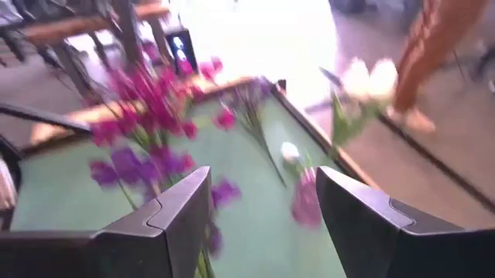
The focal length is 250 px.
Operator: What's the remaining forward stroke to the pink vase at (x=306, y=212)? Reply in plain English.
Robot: Measured along the approach axis, the fingertips are short of the pink vase at (x=306, y=212) by 30.3 cm.
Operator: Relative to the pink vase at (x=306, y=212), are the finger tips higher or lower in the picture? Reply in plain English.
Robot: In the picture, the finger tips appear higher than the pink vase at (x=306, y=212).
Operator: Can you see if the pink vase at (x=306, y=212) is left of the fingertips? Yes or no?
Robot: no
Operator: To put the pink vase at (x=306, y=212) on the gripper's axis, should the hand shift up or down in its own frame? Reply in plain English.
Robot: In gripper coordinates, pointing straight at the pink vase at (x=306, y=212) requires the gripper to move down.
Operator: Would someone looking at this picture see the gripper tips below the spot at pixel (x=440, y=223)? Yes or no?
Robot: No.
